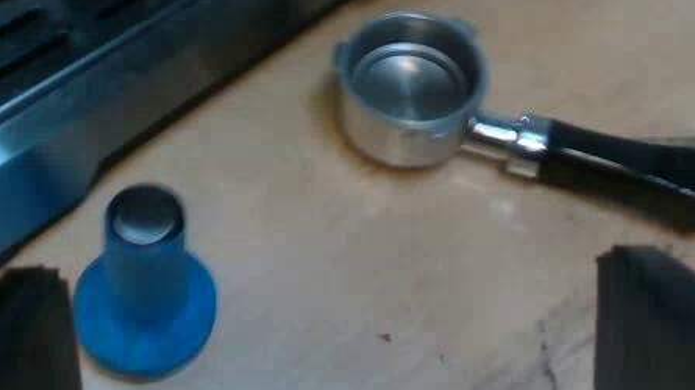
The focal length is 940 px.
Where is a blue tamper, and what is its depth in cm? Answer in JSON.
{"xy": [144, 283], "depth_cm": 29.8}
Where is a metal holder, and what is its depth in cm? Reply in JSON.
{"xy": [411, 88], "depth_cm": 39.8}
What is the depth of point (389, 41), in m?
0.398
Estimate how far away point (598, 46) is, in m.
0.456
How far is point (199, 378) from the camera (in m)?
0.333
